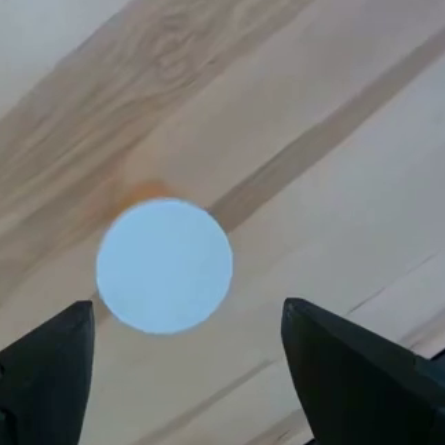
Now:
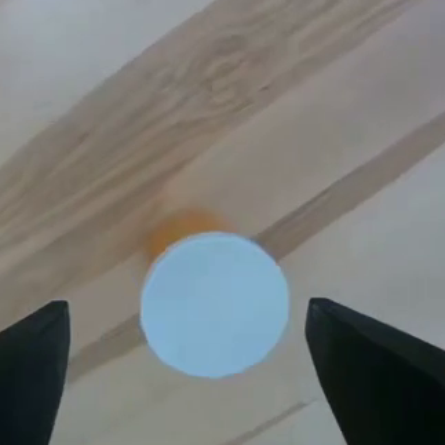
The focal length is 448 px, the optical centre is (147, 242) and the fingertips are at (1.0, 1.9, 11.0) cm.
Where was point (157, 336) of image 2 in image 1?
[113, 296]
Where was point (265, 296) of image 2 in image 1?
[208, 256]
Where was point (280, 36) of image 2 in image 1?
[222, 11]
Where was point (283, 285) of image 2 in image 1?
[223, 246]
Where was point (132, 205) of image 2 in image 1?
[94, 182]
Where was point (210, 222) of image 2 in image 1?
[167, 194]
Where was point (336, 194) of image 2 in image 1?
[285, 161]
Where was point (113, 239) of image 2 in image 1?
[79, 215]
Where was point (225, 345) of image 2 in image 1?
[176, 302]
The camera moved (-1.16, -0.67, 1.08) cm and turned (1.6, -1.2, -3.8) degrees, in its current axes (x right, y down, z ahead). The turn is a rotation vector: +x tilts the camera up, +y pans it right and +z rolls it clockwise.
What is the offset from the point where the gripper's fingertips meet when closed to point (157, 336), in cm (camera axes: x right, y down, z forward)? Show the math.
Match in image 1: (113, 296)
Lens distortion: small
Without the rotation = (113, 296) rotated by (-1.6, 1.2, 3.8) degrees = (118, 307)
Parallax in x = 118 - 157 = -39 px
Pixels from centre = 118 - 147 = -29 px
Depth = (focal length * move right - pixels from centre * move ahead) / parallax = (448 * (-1.16) - (-29) * 1.08) / (-39) = (-519.68 - (-31.32)) / (-39) = -488.36 / (-39) = 12.5 cm
Right of the camera = (x - centre x) * depth / focal length = (157 - 147) * 12.5 / 448 = 0.3 cm
Down from the camera = (y - centre y) * depth / focal length = (336 - 242) * 12.5 / 448 = 2.6 cm
Offset = (right, down, depth) - fingertips = (0.3, 2.6, 12.5) - (1.0, 1.9, 11.0) = (-0.7, 0.7, 1.5) cm
If I closed now, would that point be between the fingertips? maybe
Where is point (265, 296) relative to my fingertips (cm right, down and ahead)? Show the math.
Match in image 1: (208, 256)
Lens distortion: small
Without the rotation = (208, 256) rotated by (-1.6, 1.2, 3.8) degrees = (216, 273)
Parallax in x = 216 - 265 = -49 px
Pixels from centre = 216 - 147 = 69 px
Depth = (focal length * move right - pixels from centre * move ahead) / parallax = (448 * (-1.16) - 69 * 1.08) / (-49) = (-519.68 - 74.52) / (-49) = -594.2 / (-49) = 12.1 cm
Right of the camera = (x - centre x) * depth / focal length = (265 - 147) * 12.1 / 448 = 3.2 cm
Down from the camera = (y - centre y) * depth / focal length = (296 - 242) * 12.1 / 448 = 1.5 cm
Offset = (right, down, depth) - fingertips = (3.2, 1.5, 12.1) - (1.0, 1.9, 11.0) = (2.2, -0.4, 1.1) cm
If I closed now, would that point be between the fingertips? maybe
